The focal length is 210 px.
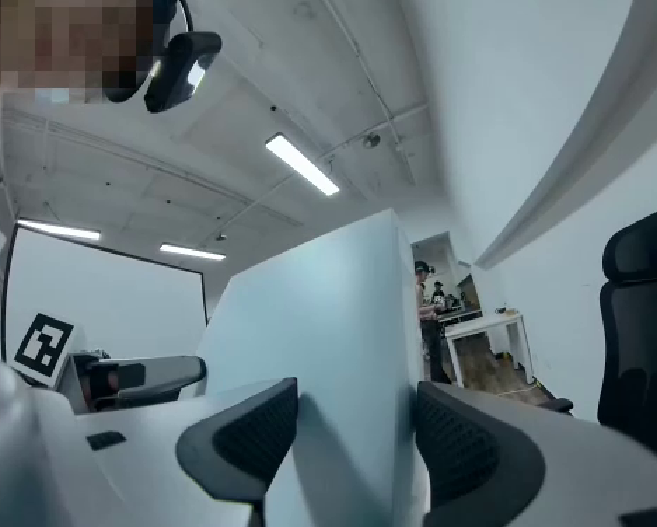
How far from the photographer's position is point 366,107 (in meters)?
2.024

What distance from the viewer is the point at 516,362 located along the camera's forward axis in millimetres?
1958

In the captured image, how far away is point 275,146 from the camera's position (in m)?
1.896

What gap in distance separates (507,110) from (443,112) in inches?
52.92

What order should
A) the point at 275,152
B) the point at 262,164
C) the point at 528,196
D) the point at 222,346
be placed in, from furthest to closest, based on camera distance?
the point at 262,164 → the point at 275,152 → the point at 528,196 → the point at 222,346

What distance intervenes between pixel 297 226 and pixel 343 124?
2388 millimetres

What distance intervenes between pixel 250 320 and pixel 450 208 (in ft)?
11.285

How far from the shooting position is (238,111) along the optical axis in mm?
1985

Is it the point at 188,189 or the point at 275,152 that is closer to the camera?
the point at 275,152

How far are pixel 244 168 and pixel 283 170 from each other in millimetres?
546

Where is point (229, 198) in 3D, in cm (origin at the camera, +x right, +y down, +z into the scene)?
(-158.7, -104.2, 324.1)

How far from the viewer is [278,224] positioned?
4316 mm

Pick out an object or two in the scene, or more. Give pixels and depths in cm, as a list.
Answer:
- folder [320, 338]: 11.6 cm

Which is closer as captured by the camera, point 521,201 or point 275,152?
point 521,201

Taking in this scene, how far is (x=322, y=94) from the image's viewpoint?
6.123ft

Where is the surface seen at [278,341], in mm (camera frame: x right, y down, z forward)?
(-33, 49, 130)

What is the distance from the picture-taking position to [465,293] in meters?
3.515

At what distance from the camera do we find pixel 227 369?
0.141m
